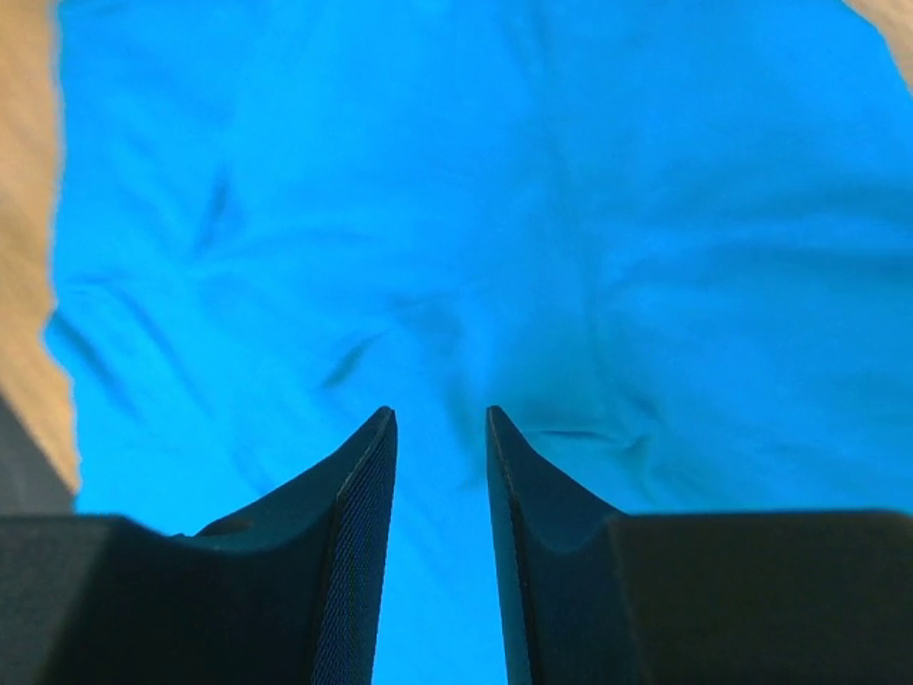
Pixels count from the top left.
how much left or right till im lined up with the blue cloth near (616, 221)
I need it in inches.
right: 2.0 inches

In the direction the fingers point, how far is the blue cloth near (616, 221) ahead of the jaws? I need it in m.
0.052 metres

